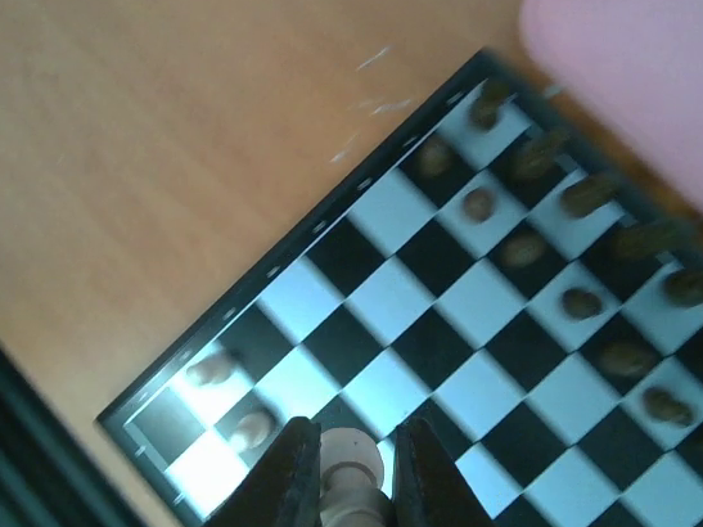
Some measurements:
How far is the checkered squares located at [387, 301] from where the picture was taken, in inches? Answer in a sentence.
The estimated depth of the checkered squares located at [387, 301] from the camera is 10.0 inches.
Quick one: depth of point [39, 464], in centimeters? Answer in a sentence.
From the lens, point [39, 464] is about 29.5 centimeters away.
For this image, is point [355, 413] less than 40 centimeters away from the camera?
yes
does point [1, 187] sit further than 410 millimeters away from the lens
no
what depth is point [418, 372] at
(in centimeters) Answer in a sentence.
The depth of point [418, 372] is 24.9 centimeters.
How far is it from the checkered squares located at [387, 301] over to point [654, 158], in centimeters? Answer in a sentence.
Taking depth into account, the checkered squares located at [387, 301] and point [654, 158] are 15.5 centimeters apart.
